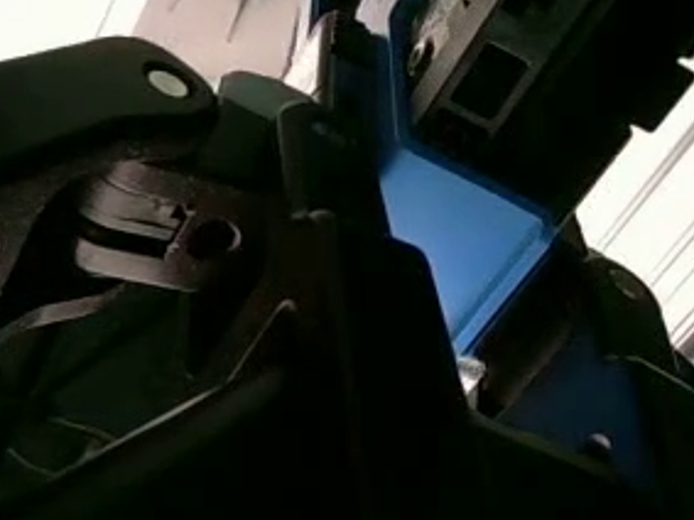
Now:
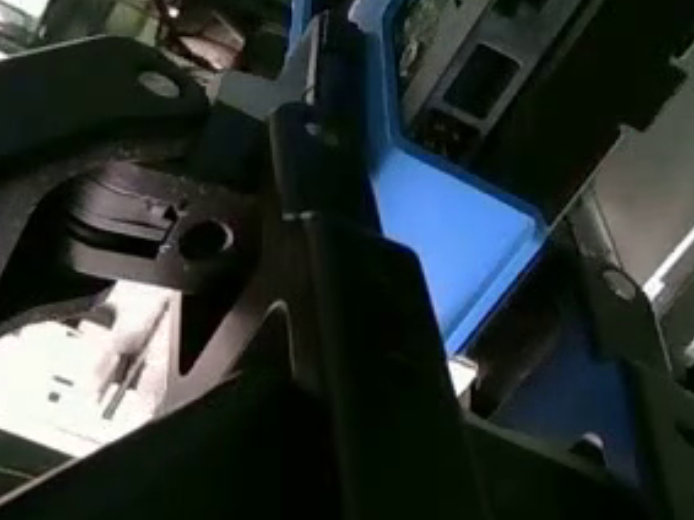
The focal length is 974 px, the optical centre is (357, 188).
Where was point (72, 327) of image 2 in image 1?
hidden
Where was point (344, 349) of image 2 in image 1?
on the gripper
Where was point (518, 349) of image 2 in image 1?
moved
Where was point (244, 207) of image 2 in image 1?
moved
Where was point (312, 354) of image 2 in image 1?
on the gripper
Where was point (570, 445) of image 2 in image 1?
on the gripper
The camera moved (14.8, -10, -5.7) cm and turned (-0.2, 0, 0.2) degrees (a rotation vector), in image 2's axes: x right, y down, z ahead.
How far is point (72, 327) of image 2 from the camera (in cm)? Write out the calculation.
In image 1: hidden, so can't triangulate
Depth ≈ 56.4 cm
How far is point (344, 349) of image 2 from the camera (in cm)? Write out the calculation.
In image 1: it moves with the camera, so can't triangulate
Depth ≈ 8.3 cm
